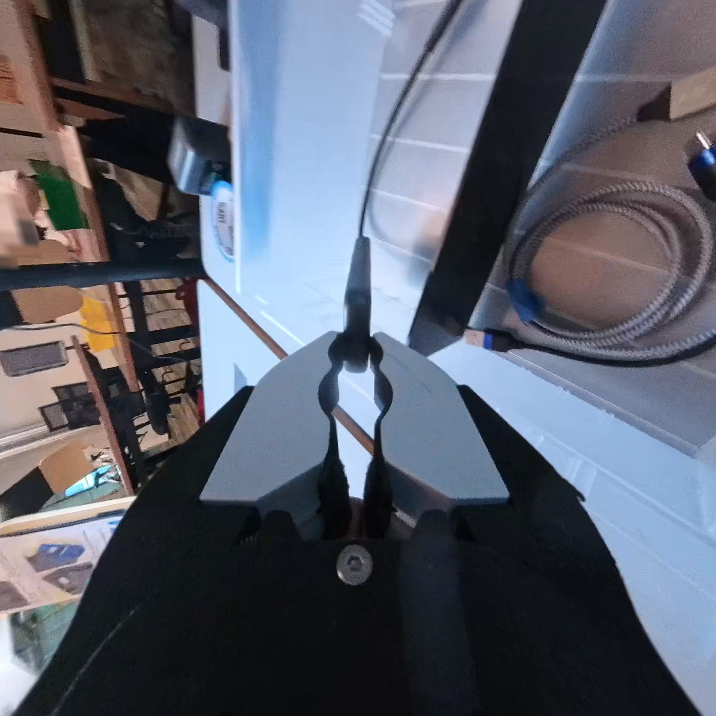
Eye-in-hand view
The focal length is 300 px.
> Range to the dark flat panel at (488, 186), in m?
0.135 m.
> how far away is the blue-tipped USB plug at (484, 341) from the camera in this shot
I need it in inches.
It's about 7.8 in away.
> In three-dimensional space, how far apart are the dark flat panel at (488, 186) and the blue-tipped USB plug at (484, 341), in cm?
They're about 9.4 cm apart.
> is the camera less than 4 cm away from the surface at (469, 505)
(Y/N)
N
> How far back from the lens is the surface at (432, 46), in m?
It's 0.184 m away.
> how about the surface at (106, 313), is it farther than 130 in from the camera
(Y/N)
N
